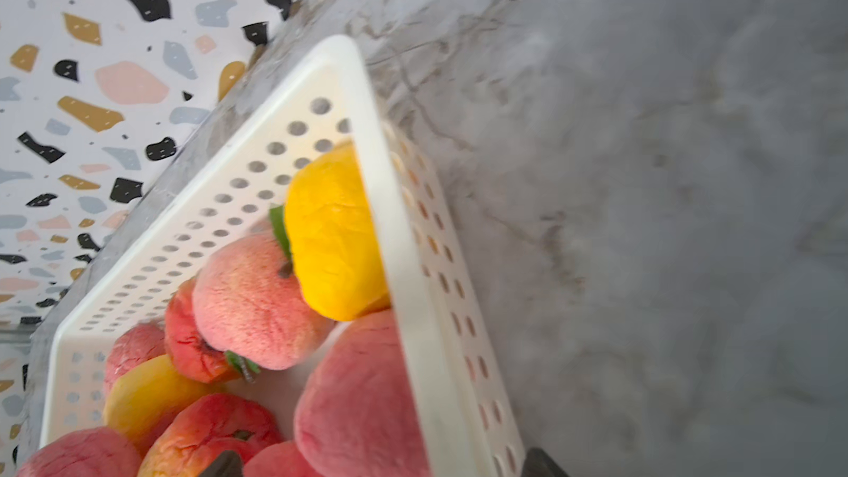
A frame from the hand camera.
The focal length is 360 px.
What distance along the pointing axis separates the jaws from the peach located at (x=257, y=320) in centimeters?
Approximately 7.1 centimeters.
To aim straight at the white basket located at (x=324, y=98), how far up or down in the tool frame should the gripper travel in centimeters?
Up by 8.0 centimeters.
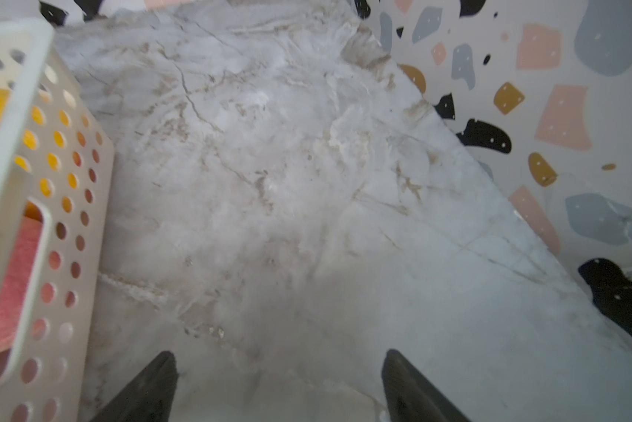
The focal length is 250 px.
What distance along the pointing axis separates the jaws from the white basket located at (x=29, y=68) in centimeters?
Approximately 7.3 centimeters.
To aim straight at the white basket located at (x=29, y=68), how far up or down in the tool frame should the gripper travel in centimeters?
Up by 9.5 centimeters.
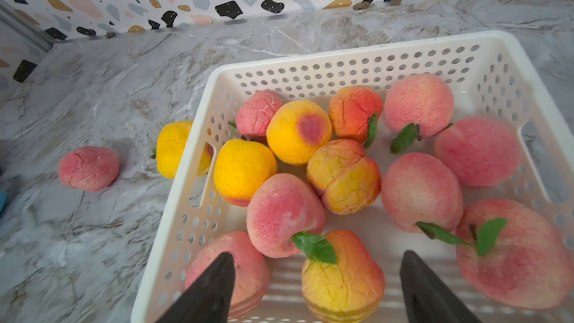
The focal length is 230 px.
What distance along the pointing axis separates the jaws from the white basket located at (x=482, y=62) in centimeters?
Approximately 20.3 centimeters.
To aim straight at the white basket located at (x=482, y=62), how far up or down in the tool frame should the gripper travel in centimeters?
Up by 3.9 centimeters.
